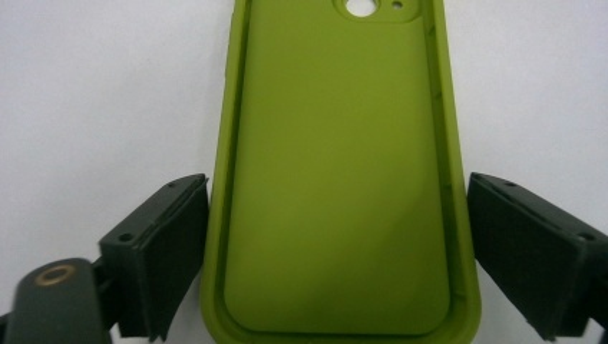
How far does the camera sit from the spot at pixel (161, 73)? In mm, please.

117mm

Looking at this photo, is the spot at pixel (403, 195) or the spot at pixel (522, 70) farther from where the picture was taken?

the spot at pixel (522, 70)

Which is further into the scene, the spot at pixel (293, 181) or the spot at pixel (161, 29)?

the spot at pixel (161, 29)

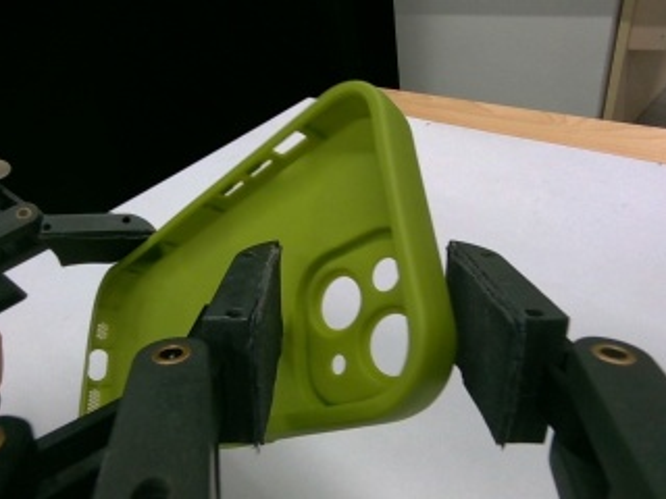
How far does the camera sit from the spot at pixel (44, 281)? In mm, please.

392mm

Looking at this photo, is the spot at pixel (465, 104) or the spot at pixel (150, 206) farther from where the picture was taken?

the spot at pixel (465, 104)

Which is further into the scene, the spot at pixel (594, 55) or the spot at pixel (286, 470)?

the spot at pixel (594, 55)

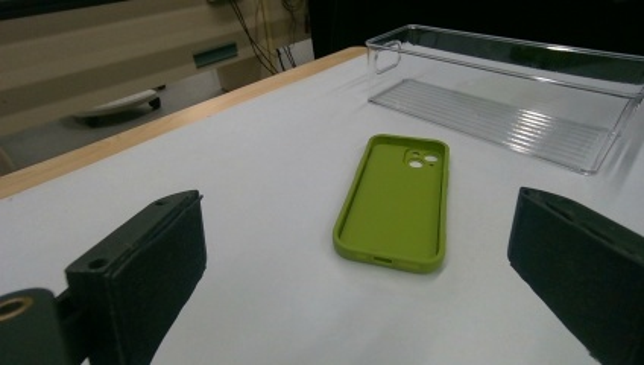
How far does the camera sit from the spot at pixel (290, 324)? In mm, please.

190mm

Looking at this photo, is the spot at pixel (202, 347) or the spot at pixel (44, 152) farther from where the picture was taken?

the spot at pixel (44, 152)

Which is further into the scene, the spot at pixel (120, 23) or the spot at pixel (268, 157)?

the spot at pixel (120, 23)

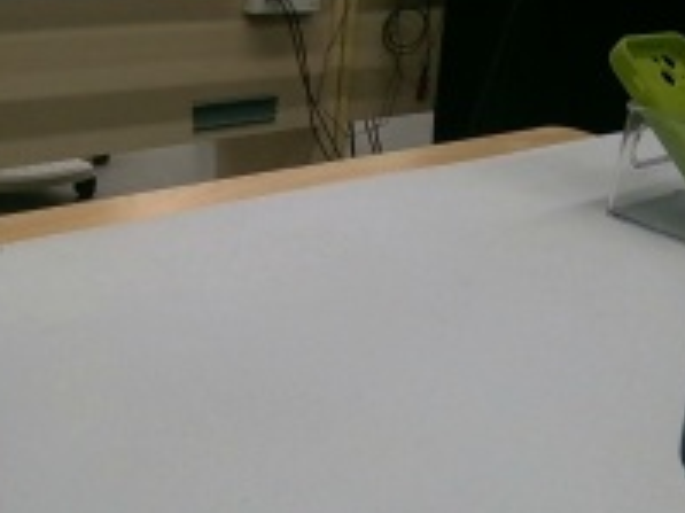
How far does the camera sit from the spot at pixel (490, 98)? In mm, please.

1569mm

Looking at this photo, is the spot at pixel (63, 105) or the spot at pixel (666, 197) farther from where the picture was taken?

the spot at pixel (63, 105)

Which is further into the scene, the spot at pixel (624, 308) or the spot at pixel (232, 56)?

the spot at pixel (232, 56)

